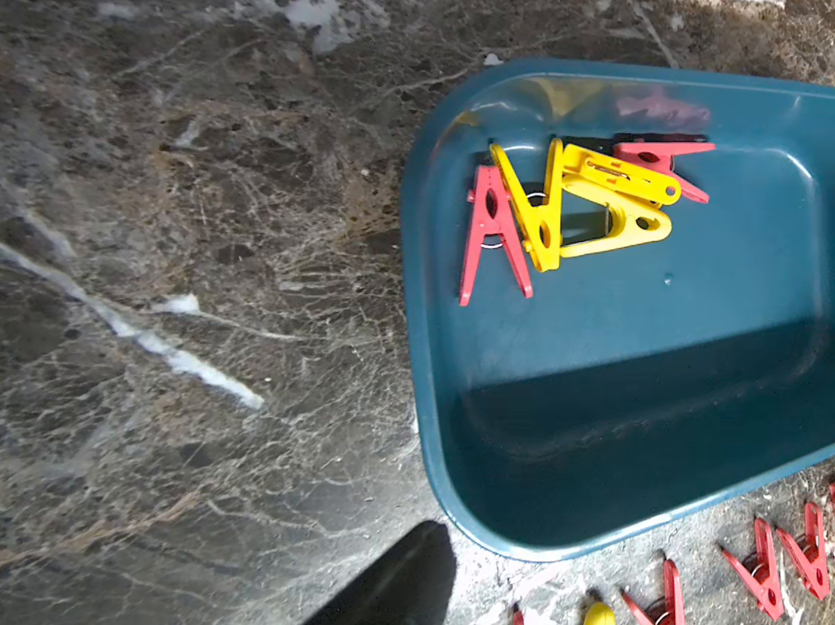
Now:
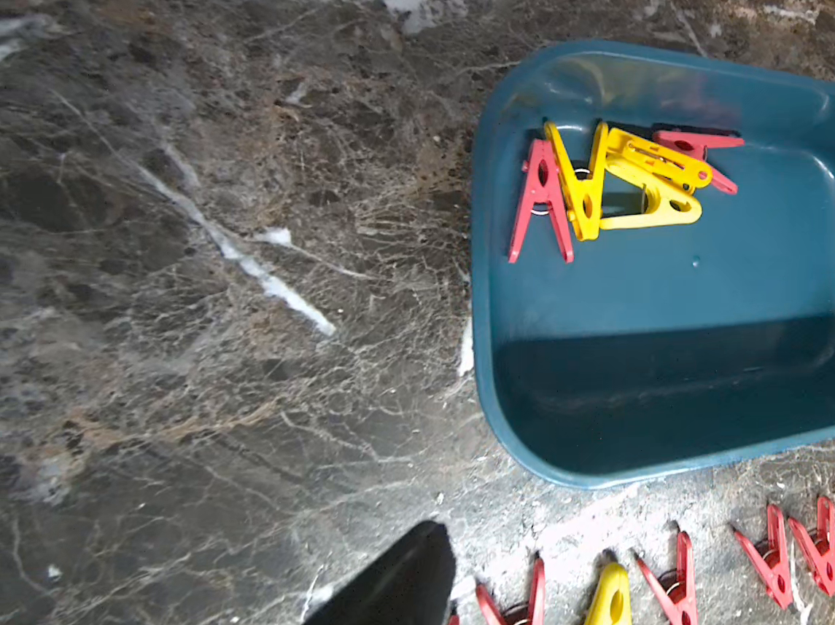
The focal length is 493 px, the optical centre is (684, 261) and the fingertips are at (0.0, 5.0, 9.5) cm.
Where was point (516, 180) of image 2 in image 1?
[462, 213]
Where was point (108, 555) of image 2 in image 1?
out of view
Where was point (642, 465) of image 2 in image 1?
[615, 521]
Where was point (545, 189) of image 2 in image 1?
[495, 220]
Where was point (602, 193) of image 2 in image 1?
[560, 217]
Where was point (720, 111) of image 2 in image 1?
[686, 115]
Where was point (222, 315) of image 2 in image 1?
[123, 402]
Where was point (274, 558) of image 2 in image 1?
out of view
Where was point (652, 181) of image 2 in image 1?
[615, 199]
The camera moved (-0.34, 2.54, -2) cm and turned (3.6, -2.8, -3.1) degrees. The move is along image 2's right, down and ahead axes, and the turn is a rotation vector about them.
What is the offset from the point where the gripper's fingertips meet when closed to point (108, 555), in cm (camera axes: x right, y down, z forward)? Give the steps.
In image 1: out of view, so can't triangulate
Depth by eye ~ 17.6 cm
Right of the camera ~ -20.7 cm
Down from the camera ~ 10.0 cm
Offset = (right, down, depth) - fingertips = (-20.7, 10.0, 17.6) - (0.0, 5.0, 9.5) = (-20.7, 5.0, 8.1) cm
Between the fingers? no
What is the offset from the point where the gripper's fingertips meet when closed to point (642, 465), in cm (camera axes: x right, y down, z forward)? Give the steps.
In image 1: (615, 521)
Lens distortion: small
With the camera's turn undone = (615, 521) rotated by (-3.6, 2.8, 3.1) degrees = (622, 556)
Parallax in y = 556 - 465 = 91 px
Pixels from centre = 556 - 261 = 295 px
Depth = (focal length * move down - pixels from centre * move ahead) / parallax = (493 * 2.54 - 295 * (-2)) / 91 = (1252.22 - (-590)) / 91 = 1842.22 / 91 = 20.2 cm
Right of the camera ~ -1.7 cm
Down from the camera ~ 7.9 cm
Offset = (right, down, depth) - fingertips = (-1.7, 7.9, 20.2) - (0.0, 5.0, 9.5) = (-1.7, 2.9, 10.7) cm
Between the fingers? no
